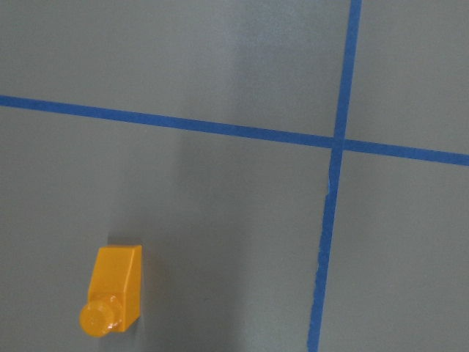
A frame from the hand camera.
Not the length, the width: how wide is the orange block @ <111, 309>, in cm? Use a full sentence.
A grasp on the orange block @ <111, 309> requires a jaw opening of about 4.4 centimeters.

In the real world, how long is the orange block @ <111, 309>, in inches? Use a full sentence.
Based on the photo, the length of the orange block @ <111, 309> is estimated at 2.7 inches.

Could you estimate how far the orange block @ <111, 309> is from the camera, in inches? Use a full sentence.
The depth of the orange block @ <111, 309> is 10.2 inches.

